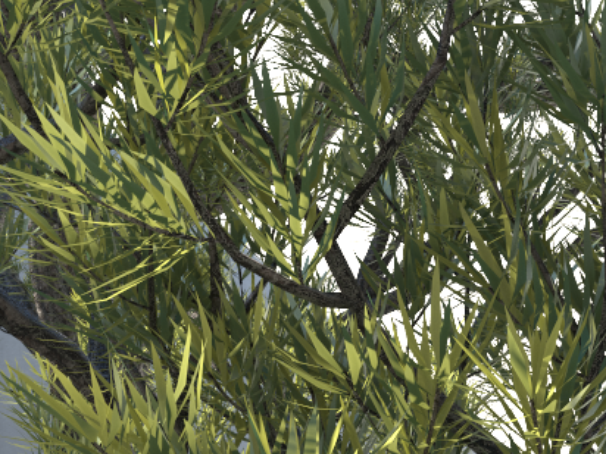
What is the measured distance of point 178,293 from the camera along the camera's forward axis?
382 millimetres

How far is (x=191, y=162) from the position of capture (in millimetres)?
351

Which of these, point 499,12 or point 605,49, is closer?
point 605,49

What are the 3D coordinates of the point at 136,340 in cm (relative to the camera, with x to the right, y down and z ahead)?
(-5, 3, 38)

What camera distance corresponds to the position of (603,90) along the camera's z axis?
0.31 meters

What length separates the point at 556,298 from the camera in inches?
12.5

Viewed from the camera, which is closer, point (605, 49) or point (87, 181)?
point (605, 49)

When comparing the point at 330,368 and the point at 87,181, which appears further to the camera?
the point at 87,181

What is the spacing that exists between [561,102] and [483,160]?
2 cm

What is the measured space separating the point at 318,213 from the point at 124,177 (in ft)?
0.20

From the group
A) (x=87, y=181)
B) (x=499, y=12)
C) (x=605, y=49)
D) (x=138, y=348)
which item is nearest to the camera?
(x=605, y=49)

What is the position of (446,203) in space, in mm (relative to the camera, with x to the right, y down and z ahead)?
(39, -6, 357)

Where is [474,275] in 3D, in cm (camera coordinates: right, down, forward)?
(4, 1, 33)

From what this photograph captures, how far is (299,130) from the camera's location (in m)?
0.29

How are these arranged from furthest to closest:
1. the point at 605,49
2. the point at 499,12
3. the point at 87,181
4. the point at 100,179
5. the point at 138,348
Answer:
1. the point at 87,181
2. the point at 138,348
3. the point at 499,12
4. the point at 605,49
5. the point at 100,179

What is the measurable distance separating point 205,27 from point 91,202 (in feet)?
0.14

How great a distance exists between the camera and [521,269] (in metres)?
0.30

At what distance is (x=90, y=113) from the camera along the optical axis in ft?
1.27

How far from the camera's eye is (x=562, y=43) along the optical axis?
313 millimetres

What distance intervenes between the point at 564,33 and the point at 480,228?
7cm

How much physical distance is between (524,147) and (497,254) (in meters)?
0.06

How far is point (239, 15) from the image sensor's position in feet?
0.80

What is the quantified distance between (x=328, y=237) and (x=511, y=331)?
2.1 inches
